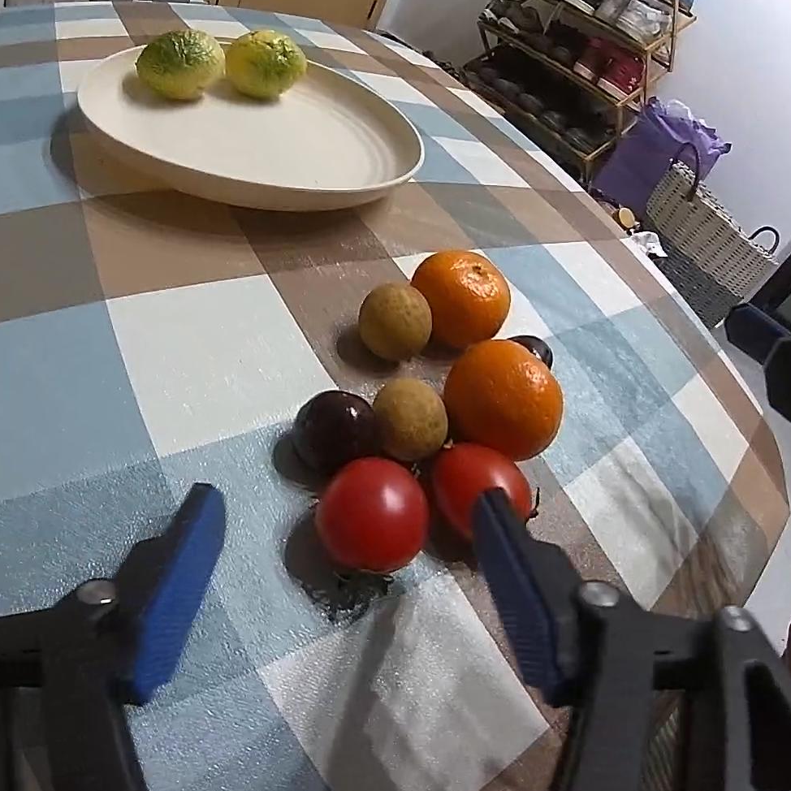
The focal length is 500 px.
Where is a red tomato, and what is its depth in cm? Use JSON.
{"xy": [371, 516], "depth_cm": 12.0}
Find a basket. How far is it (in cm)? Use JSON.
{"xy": [683, 212], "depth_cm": 89.1}
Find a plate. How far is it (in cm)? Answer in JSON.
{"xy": [330, 145], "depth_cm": 28.5}
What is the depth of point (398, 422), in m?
0.15
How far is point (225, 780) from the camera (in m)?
0.09
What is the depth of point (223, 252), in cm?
19.8
